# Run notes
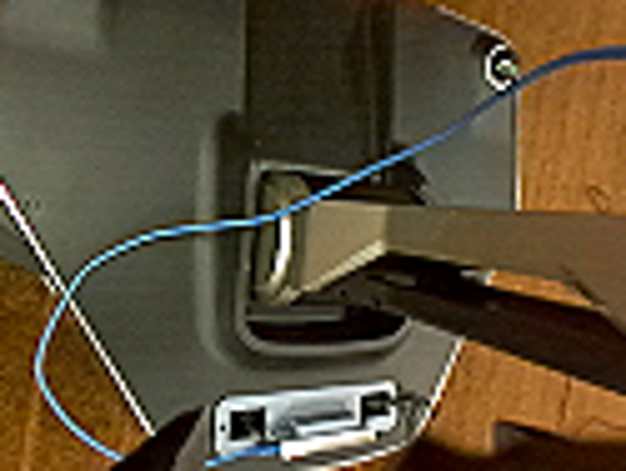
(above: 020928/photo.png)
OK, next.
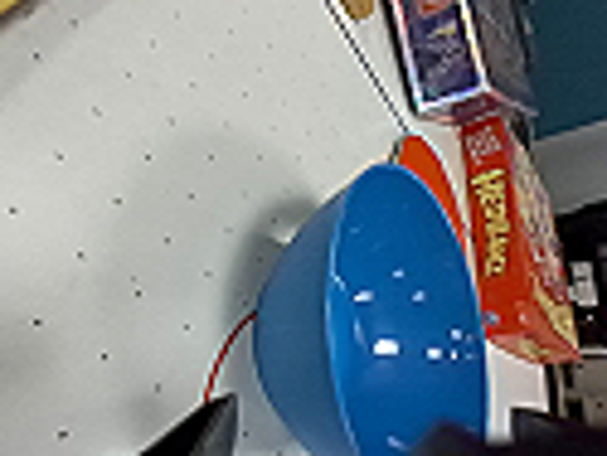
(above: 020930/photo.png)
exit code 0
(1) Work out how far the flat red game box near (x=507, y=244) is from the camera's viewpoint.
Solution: 47.8 centimetres from the camera.
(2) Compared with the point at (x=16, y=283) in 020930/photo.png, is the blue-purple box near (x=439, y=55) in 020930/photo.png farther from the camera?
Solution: yes
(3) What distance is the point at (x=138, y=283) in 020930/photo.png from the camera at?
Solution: Around 16.8 centimetres.
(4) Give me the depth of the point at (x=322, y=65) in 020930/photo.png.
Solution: The camera is 32.3 centimetres from the point at (x=322, y=65) in 020930/photo.png.
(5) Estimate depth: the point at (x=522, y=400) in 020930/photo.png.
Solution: About 53.9 centimetres.
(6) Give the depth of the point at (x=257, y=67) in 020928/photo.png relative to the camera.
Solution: The camera is 48.3 centimetres from the point at (x=257, y=67) in 020928/photo.png.
